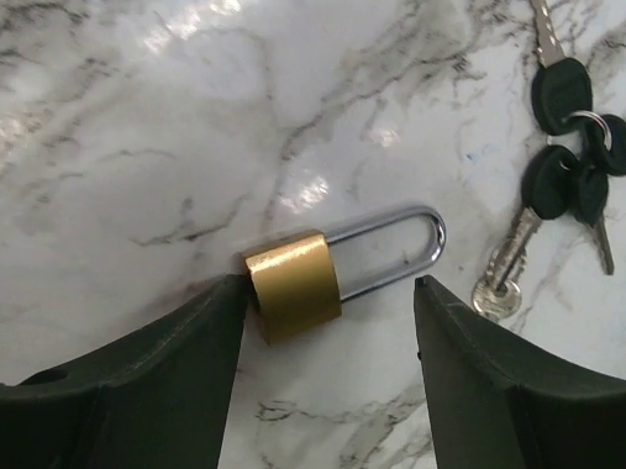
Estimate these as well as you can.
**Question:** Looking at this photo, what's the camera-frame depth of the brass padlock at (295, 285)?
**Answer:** About 15.2 cm.

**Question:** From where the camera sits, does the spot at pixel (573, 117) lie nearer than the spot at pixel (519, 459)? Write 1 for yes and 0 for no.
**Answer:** 0

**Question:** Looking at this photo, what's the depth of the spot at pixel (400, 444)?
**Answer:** About 19.3 cm.

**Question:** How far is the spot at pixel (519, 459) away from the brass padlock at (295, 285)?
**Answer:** About 9.9 cm.

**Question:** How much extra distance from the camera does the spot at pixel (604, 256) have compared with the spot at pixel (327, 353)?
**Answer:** About 3.7 cm.

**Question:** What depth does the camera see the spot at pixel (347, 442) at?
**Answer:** About 18.3 cm.

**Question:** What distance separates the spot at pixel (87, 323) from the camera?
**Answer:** About 14.3 cm.

